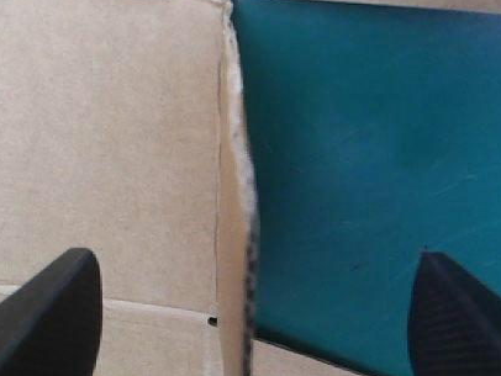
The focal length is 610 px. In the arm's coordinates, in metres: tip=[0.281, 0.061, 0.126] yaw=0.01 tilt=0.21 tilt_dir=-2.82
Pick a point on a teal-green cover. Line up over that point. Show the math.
Teal-green cover: at (476, 137)
Going straight down, the gripper lands at: (288, 186)
Offset right in the image ≈ 0.045 m
Offset up in the image ≈ 0.019 m
Image right, in the arm's axes = (cos(yaw), sin(yaw)) = (cos(0.01), sin(0.01)) = (1.000, 0.010)
Image up, in the arm's axes = (-sin(yaw), cos(yaw)) = (-0.010, 1.000)
Move = offset right · image right + offset up · image up = 0.045 · (1.000, 0.010) + 0.019 · (-0.010, 1.000) = (0.045, 0.019) m
Goal = tip + move = (0.281, 0.061) + (0.045, 0.019) = (0.326, 0.080) m
Length of the move = √(0.045² + 0.019²) = 0.049 m
Lined up before moving (within 0.02 m)? 0.049 ≥ 0.02, so no
